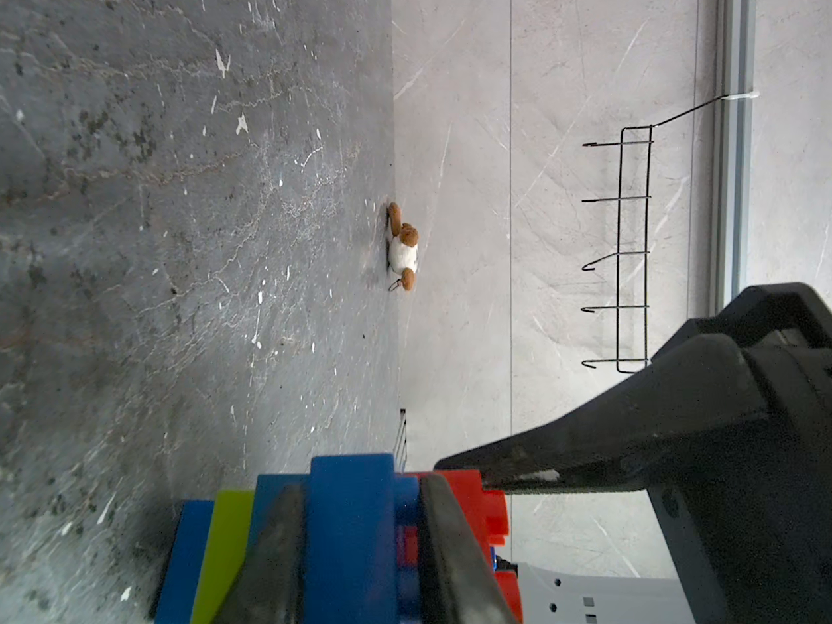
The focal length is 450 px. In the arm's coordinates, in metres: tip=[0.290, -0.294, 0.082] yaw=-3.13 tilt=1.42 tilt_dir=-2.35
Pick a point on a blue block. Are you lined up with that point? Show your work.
Blue block: pixel (176, 598)
Spot straight below the gripper: (362, 511)
Offset right in the picture ≈ 0.035 m, ignoring height (the point only appears left of the landing spot because of the viewpoint)
Offset up in the picture ≈ -0.030 m
Picture right, in the arm's axes = (cos(yaw), sin(yaw)) = (cos(-3.13), sin(-3.13)) = (-1.000, -0.012)
Picture up, in the arm's axes = (-sin(yaw), cos(yaw)) = (0.012, -1.000)
Move = offset right · picture right + offset up · picture up = 0.035 · (-1.000, -0.012) + (-0.030) · (0.012, -1.000) = (-0.035, 0.030) m
New position = tip + move = (0.290, -0.294) + (-0.035, 0.030) = (0.255, -0.264) m
Length of the move = √((-0.035)² + 0.030²) = 0.046 m
Lined up (within 0.02 m)? 0.046 ≥ 0.02, so no
